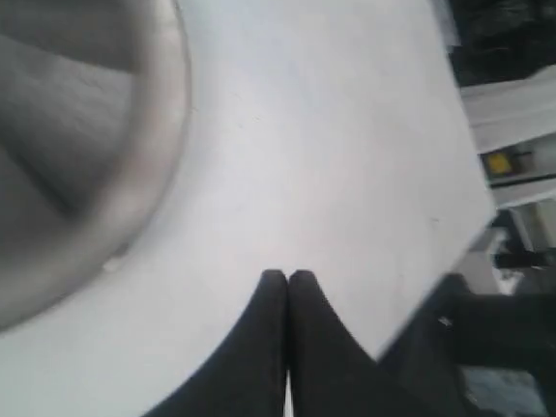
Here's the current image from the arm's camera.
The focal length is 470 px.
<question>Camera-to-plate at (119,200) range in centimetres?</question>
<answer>23.2 centimeters.</answer>
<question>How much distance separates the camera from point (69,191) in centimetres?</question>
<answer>21.2 centimeters.</answer>
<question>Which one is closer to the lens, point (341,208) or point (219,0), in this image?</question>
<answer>Point (219,0).</answer>
